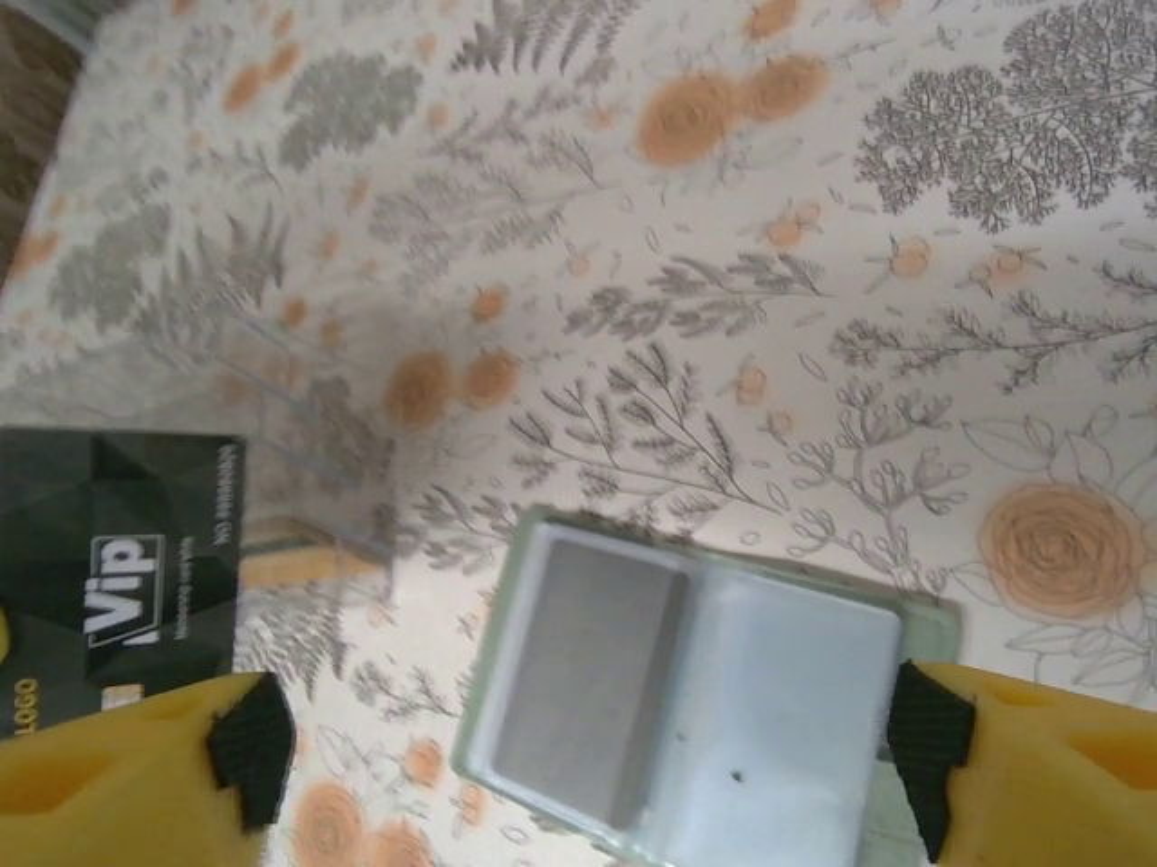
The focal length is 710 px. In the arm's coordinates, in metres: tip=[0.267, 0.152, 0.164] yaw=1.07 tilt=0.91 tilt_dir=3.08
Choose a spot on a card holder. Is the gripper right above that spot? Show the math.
Card holder: pixel (705, 716)
Where the gripper would land: (817, 692)
Gap right in the picture ~ -0.036 m
Gap up in the picture ~ -0.007 m
Picture right, in the arm's axes = (cos(yaw), sin(yaw)) = (cos(1.07), sin(1.07)) = (0.480, 0.877)
Picture up, in the arm's axes = (-sin(yaw), cos(yaw)) = (-0.877, 0.480)
Move = gap right * picture right + gap up * picture up = -0.036 * (0.480, 0.877) + (-0.007) * (-0.877, 0.480) = (-0.011, -0.035) m
New position = tip + move = (0.267, 0.152) + (-0.011, -0.035) = (0.256, 0.117) m
Length of the move = sqrt((-0.011)**2 + (-0.035)**2) = 0.037 m
Lined up (within 0.02 m)? 0.037 >= 0.02, so no
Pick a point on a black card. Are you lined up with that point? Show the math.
Black card: pixel (118, 568)
Where the gripper would land: (817, 692)
Gap right in the picture ~ -0.140 m
Gap up in the picture ~ 0.031 m
Picture right, in the arm's axes = (cos(yaw), sin(yaw)) = (cos(1.07), sin(1.07)) = (0.480, 0.877)
Picture up, in the arm's axes = (-sin(yaw), cos(yaw)) = (-0.877, 0.480)
Move = gap right * picture right + gap up * picture up = -0.140 * (0.480, 0.877) + 0.031 * (-0.877, 0.480) = (-0.094, -0.108) m
New position = tip + move = (0.267, 0.152) + (-0.094, -0.108) = (0.173, 0.044) m
Length of the move = sqrt((-0.094)**2 + (-0.108)**2) = 0.143 m
Lined up (within 0.02 m)? 0.143 >= 0.02, so no
